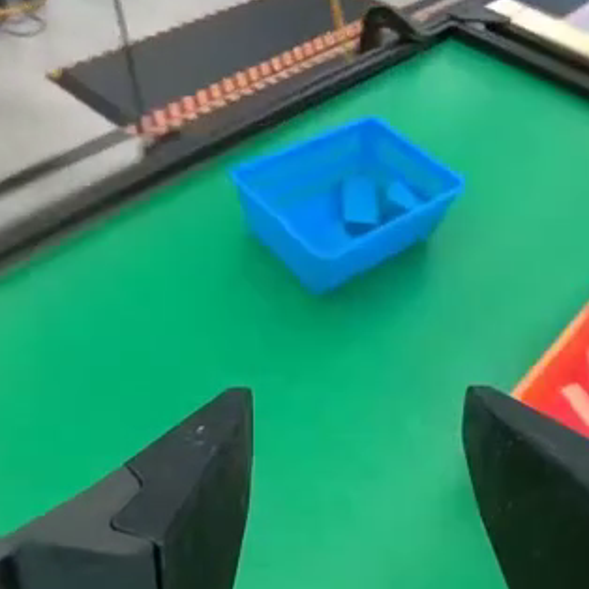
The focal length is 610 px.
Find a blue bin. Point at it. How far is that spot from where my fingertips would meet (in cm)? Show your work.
Where the fingertips would meet: at (361, 425), depth ≈ 11.0 cm
Blue bin: at (289, 182), depth ≈ 49.0 cm
Forward = object depth - fingertip depth = 49.0 - 11.0 = 38.0 cm
Right of the fingertips ≈ -2.3 cm
Down from the fingertips ≈ -12.9 cm
Total distance = √(forward² + right² + down²) = √(38.0² + (-2.3)² + (-12.9)²) = 40.2 cm
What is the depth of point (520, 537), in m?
0.09
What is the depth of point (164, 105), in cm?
210.8
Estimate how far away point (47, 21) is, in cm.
250.3
